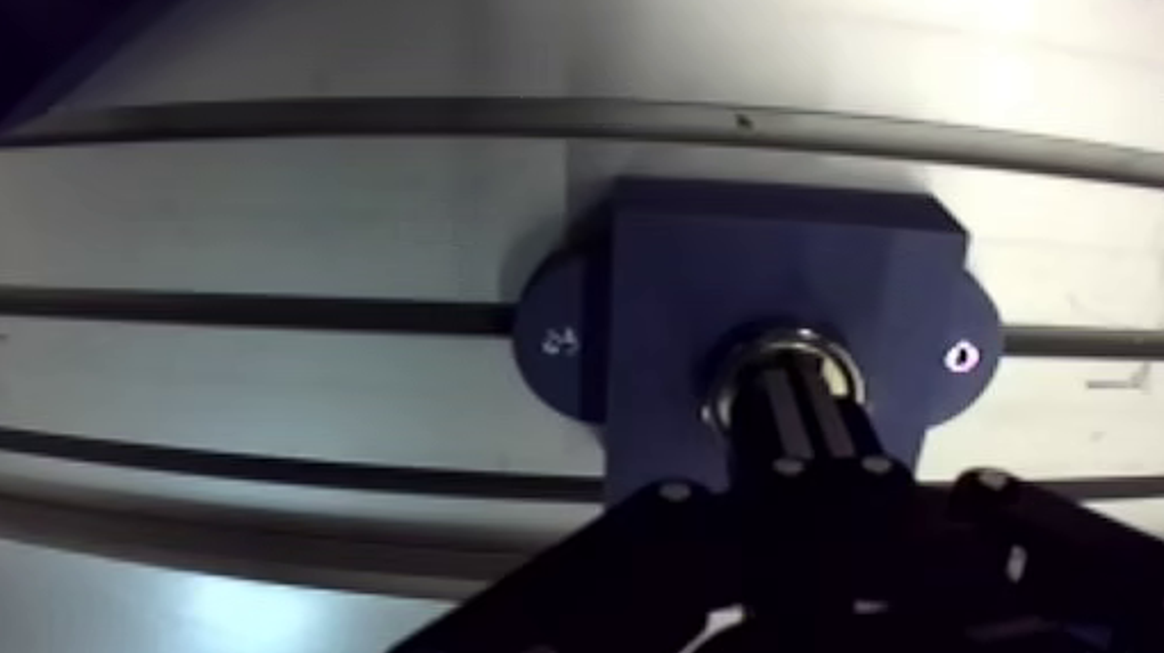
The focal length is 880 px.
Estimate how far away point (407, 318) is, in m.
0.215
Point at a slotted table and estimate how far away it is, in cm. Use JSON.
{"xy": [245, 181], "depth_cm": 19.3}
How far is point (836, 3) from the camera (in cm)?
17.7
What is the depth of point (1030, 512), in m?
0.121
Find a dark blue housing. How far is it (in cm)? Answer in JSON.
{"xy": [656, 295], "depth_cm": 17.9}
